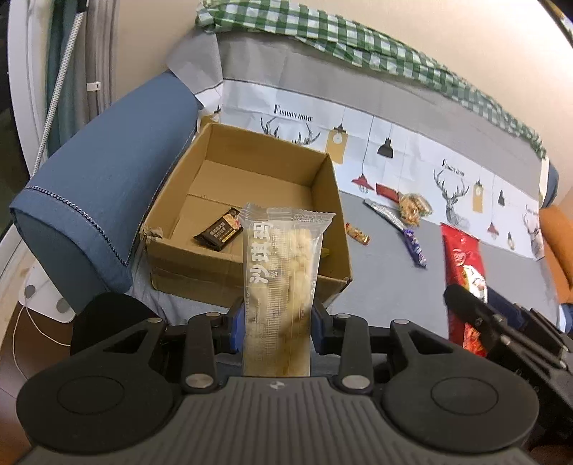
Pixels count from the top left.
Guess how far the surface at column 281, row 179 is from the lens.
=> I'd estimate 24 inches.
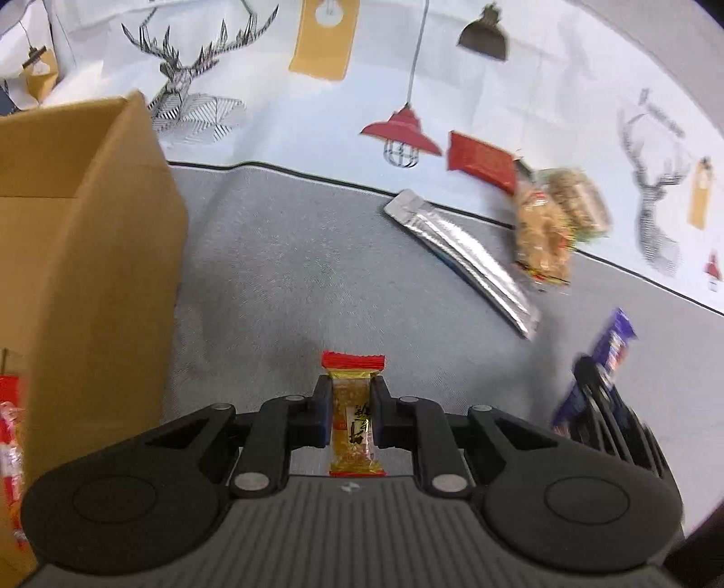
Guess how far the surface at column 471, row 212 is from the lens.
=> I'd estimate 11 inches.
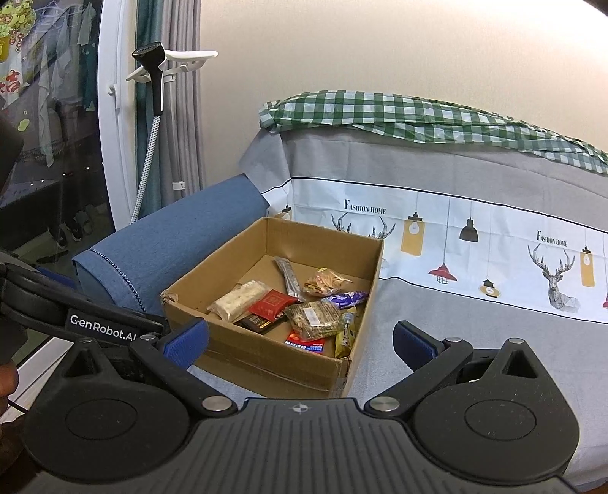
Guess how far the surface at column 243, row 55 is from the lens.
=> I'd estimate 36 inches.
